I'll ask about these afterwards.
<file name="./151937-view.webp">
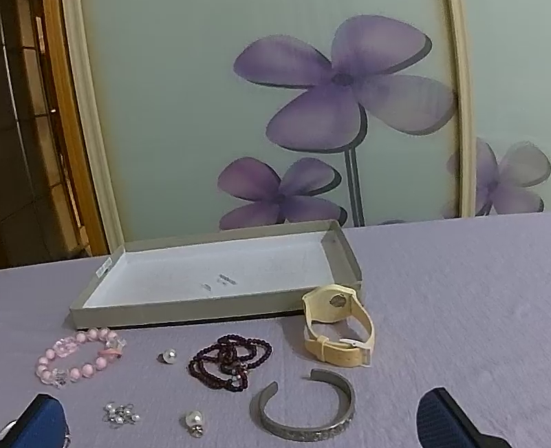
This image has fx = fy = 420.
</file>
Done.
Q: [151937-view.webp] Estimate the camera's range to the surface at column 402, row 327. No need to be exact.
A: The depth is 0.35m.
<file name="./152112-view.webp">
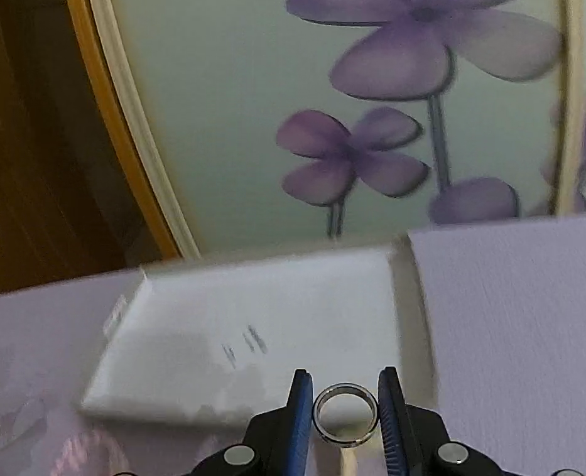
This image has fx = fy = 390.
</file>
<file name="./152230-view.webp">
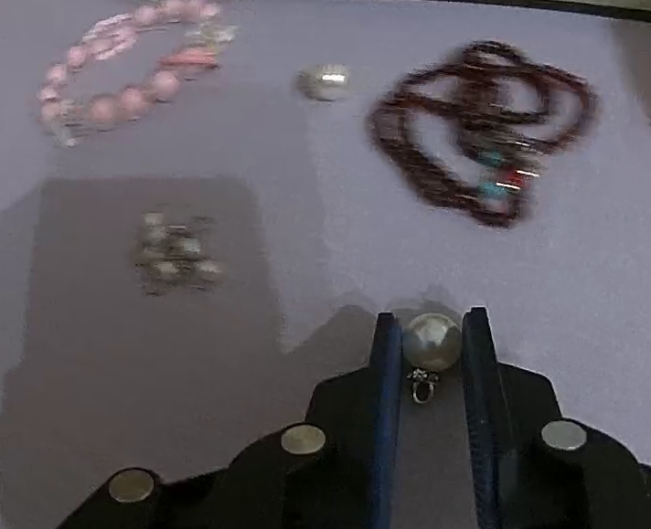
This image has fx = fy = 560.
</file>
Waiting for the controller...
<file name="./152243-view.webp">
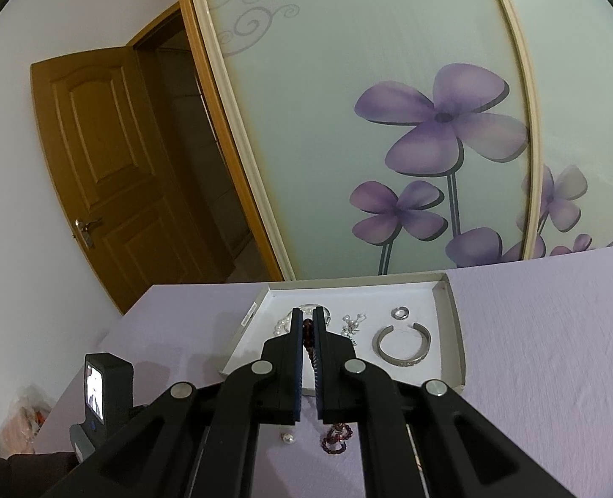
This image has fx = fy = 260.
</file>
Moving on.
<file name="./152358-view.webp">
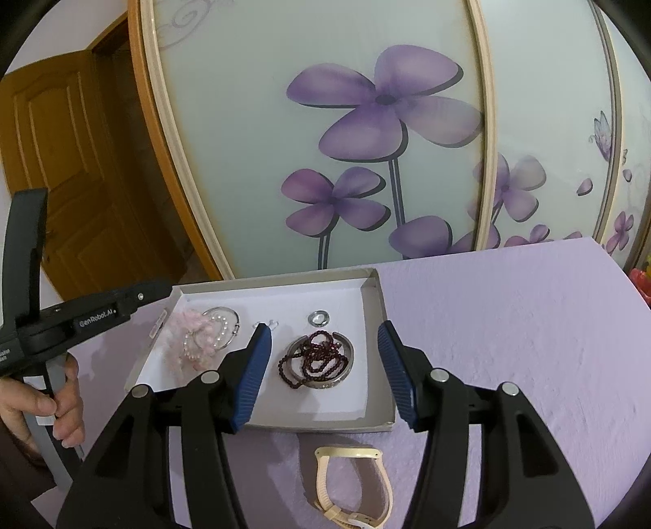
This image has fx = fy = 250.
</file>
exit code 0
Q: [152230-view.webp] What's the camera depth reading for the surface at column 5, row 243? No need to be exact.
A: I'd estimate 0.18m.
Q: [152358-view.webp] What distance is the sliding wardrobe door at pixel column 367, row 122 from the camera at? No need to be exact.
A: Roughly 0.51m.
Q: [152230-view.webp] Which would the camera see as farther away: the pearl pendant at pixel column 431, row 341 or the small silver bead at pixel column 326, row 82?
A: The more distant is the small silver bead.
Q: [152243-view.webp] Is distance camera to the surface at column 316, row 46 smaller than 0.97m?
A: Yep.
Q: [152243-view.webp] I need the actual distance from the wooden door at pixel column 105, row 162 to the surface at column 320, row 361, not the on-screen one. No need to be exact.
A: Roughly 1.58m in a straight line.
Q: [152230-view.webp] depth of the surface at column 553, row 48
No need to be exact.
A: 0.17m, roughly.
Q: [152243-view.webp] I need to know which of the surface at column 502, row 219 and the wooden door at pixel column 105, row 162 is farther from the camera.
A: The wooden door at pixel column 105, row 162 is further.
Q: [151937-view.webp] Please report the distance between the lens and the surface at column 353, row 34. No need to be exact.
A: Estimated at 0.82m.
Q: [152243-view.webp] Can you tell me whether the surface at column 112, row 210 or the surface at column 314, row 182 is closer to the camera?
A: The surface at column 314, row 182 is closest.
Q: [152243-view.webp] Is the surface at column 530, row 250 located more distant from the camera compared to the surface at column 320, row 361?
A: Yep.
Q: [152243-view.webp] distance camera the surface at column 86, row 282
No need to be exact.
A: It's roughly 0.99m from the lens.
